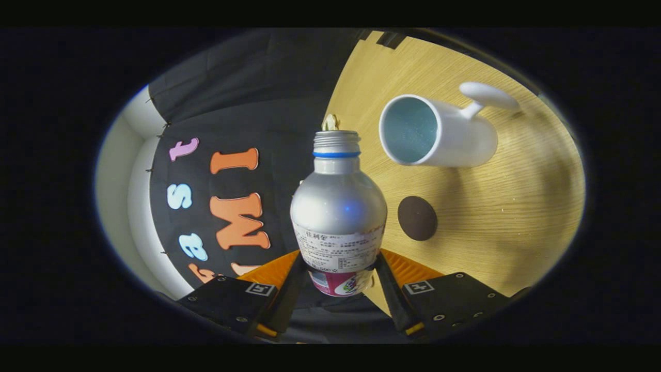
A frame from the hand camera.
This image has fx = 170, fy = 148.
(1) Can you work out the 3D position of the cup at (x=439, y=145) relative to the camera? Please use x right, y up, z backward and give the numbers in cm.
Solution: (6.1, 3.1, -8.0)
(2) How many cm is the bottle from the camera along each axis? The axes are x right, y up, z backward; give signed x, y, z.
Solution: (0.2, -1.2, -8.8)
